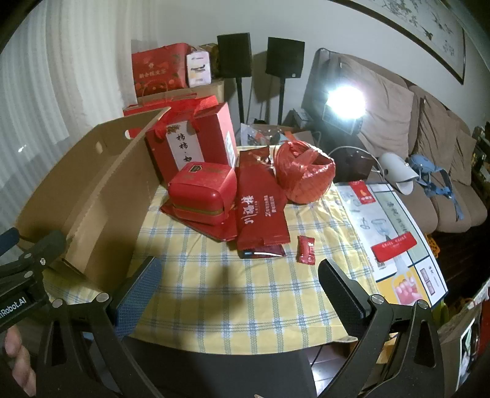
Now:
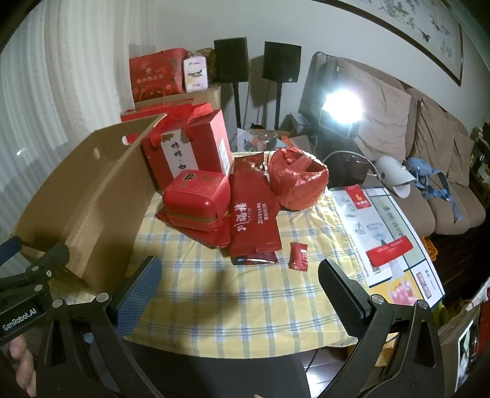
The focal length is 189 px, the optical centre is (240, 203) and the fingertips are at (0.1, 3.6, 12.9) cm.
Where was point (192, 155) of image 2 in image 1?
[198, 147]
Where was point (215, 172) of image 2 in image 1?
[221, 164]
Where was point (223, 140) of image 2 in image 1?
[229, 132]
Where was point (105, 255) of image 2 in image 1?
[107, 250]
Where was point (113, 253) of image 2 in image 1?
[115, 249]
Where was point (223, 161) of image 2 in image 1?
[229, 154]
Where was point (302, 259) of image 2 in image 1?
[309, 252]
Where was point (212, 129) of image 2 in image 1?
[218, 120]
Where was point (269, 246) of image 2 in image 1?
[277, 239]
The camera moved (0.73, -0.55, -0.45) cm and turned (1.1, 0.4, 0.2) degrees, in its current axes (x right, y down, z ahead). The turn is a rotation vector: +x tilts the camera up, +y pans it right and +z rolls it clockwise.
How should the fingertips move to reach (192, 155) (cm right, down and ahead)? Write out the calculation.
Same point in image 1: (198, 147)
Lens distortion: small
Corrected for the turn = (198, 147) rotated by (-1.1, -0.4, -0.2) degrees = (197, 151)
Shift in x = 197 − 192 = 5 px, too small to triangulate
Depth ≈ 27.9 cm
Right of the camera ≈ -7.4 cm
Down from the camera ≈ -7.3 cm
Offset = (right, down, depth) − fingertips = (-7.4, -7.3, 27.9) − (0.1, 3.6, 12.9) = (-7.5, -10.9, 15.0) cm
Would the fingertips close on that exact spot? no
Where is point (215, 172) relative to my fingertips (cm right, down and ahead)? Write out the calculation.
Same point in image 1: (221, 164)
Lens distortion: small
Corrected for the turn = (221, 164) rotated by (-1.1, -0.4, -0.2) degrees = (220, 168)
Shift in x = 220 − 215 = 5 px, too small to triangulate
Depth ≈ 27.1 cm
Right of the camera = (x − centre x) × depth / focal length = (215 − 240) × 27.1 / 189 = -3.6 cm
Down from the camera = (y − centre y) × depth / focal length = (172 − 203) × 27.1 / 189 = -4.4 cm
Offset = (right, down, depth) − fingertips = (-3.6, -4.4, 27.1) − (0.1, 3.6, 12.9) = (-3.7, -8.0, 14.2) cm
Would the fingertips close on that exact spot? no
